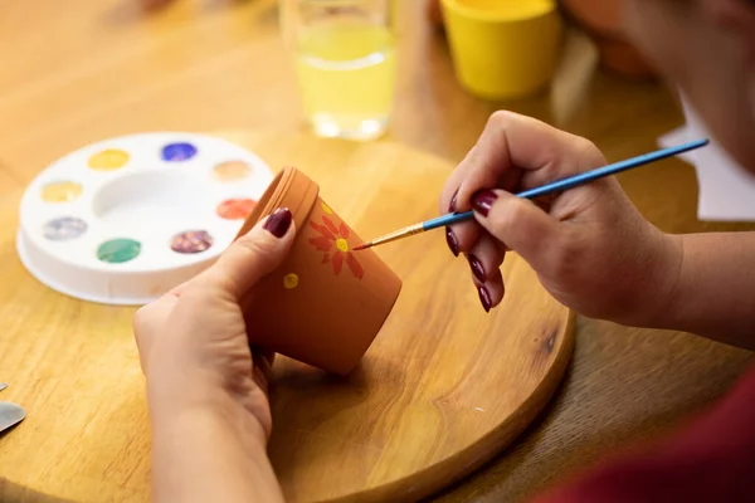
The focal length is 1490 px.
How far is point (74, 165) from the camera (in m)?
0.838
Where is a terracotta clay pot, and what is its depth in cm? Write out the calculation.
Pixel: (317, 283)
Opposite edges: (292, 167), (340, 374)
Apparent size = √((340 - 292)² + (374 - 167)²) = 212 px
Physical size ≈ 9.7 cm
Depth = focal length × physical size / apparent size = 1490 × 9.7 / 212 = 68.2 cm
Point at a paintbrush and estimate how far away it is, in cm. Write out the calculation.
Pixel: (540, 191)
Opposite edges: (354, 249), (709, 141)
Apparent size = √((709 - 354)² + (249 - 141)²) = 371 px
Physical size ≈ 16.6 cm
Depth = focal length × physical size / apparent size = 1490 × 16.6 / 371 = 66.7 cm
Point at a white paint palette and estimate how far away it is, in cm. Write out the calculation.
Pixel: (137, 213)
Opposite edges: (19, 253), (268, 170)
Apparent size = √((268 - 19)² + (253 - 170)²) = 262 px
Physical size ≈ 14.3 cm
Depth = focal length × physical size / apparent size = 1490 × 14.3 / 262 = 81.3 cm
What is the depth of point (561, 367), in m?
0.720
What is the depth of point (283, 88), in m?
1.005
